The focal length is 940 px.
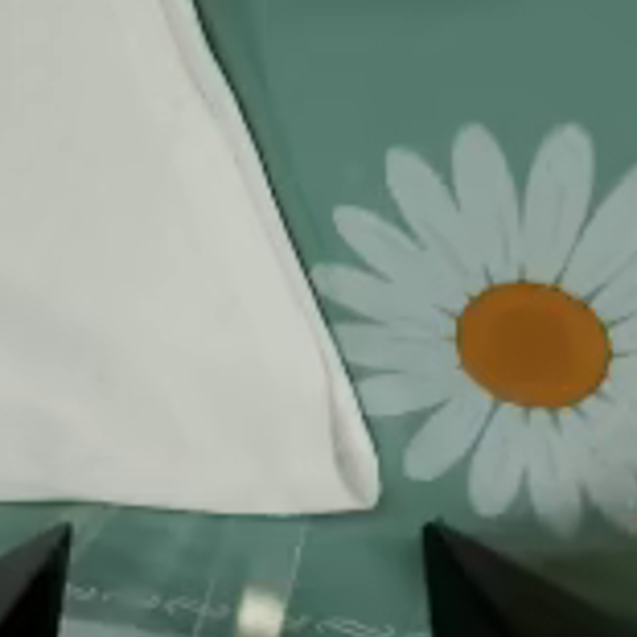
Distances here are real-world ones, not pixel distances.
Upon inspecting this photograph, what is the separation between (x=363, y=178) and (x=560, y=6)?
0.061 m

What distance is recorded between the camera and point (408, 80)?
0.738 ft

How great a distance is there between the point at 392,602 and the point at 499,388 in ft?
0.334

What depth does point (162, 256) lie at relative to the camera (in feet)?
0.918

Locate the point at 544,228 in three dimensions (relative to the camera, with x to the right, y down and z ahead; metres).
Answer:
(0.053, -0.021, 0.228)

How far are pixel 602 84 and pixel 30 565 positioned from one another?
0.500 feet

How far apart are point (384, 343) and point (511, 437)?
4.3cm

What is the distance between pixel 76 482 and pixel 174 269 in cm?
11.8

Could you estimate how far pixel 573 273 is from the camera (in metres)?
0.231

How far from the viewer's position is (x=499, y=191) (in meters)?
0.228

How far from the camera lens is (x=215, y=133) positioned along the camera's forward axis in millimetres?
251

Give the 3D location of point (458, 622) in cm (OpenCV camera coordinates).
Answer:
(2.6, 5.7, 17.7)

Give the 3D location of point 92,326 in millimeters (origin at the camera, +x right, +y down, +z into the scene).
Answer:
(-75, 3, 307)

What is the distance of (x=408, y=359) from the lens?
264 mm

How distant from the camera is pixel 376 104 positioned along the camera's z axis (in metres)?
0.231

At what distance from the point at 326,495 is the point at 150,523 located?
88 mm

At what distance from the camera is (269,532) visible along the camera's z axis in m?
0.326

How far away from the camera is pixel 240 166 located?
0.829 feet

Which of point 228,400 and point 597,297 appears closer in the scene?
point 597,297
